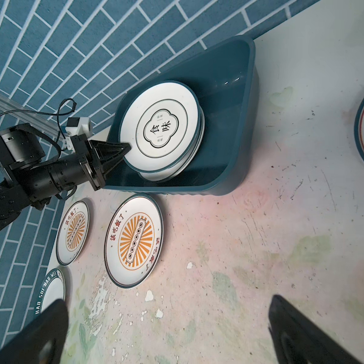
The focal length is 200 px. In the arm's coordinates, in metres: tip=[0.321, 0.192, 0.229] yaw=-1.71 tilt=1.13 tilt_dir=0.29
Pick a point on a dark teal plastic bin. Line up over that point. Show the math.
Dark teal plastic bin: at (231, 94)
Going straight down, the gripper lands at: (285, 308)
Gap right in the image ≈ 0.000 m
Gap up in the image ≈ 0.331 m
Image right, in the arm's axes = (cos(yaw), sin(yaw)) = (cos(-1.71), sin(-1.71)) = (-0.139, -0.990)
Image up, in the arm's axes = (-sin(yaw), cos(yaw)) = (0.990, -0.139)
Move = gap right · image right + gap up · image up = 0.000 · (-0.139, -0.990) + 0.331 · (0.990, -0.139) = (0.328, -0.046) m
New position = tip + move = (0.321, 0.192) + (0.328, -0.046) = (0.649, 0.146) m
Distance to move = √(0.328² + (-0.046)²) = 0.331 m
Lined up already (within 0.02 m)? 0.331 ≥ 0.02, so no
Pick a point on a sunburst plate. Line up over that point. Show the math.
Sunburst plate: at (135, 244)
Going straight down, the gripper lands at: (285, 308)
Gap right in the image ≈ -0.257 m
Gap up in the image ≈ 0.113 m
Image right, in the arm's axes = (cos(yaw), sin(yaw)) = (cos(-1.71), sin(-1.71)) = (-0.139, -0.990)
Image up, in the arm's axes = (-sin(yaw), cos(yaw)) = (0.990, -0.139)
Move = gap right · image right + gap up · image up = -0.257 · (-0.139, -0.990) + 0.113 · (0.990, -0.139) = (0.148, 0.239) m
New position = tip + move = (0.321, 0.192) + (0.148, 0.239) = (0.469, 0.431) m
Distance to move = √(0.148² + 0.239²) = 0.281 m
Lined up already (within 0.02 m)? 0.281 ≥ 0.02, so no
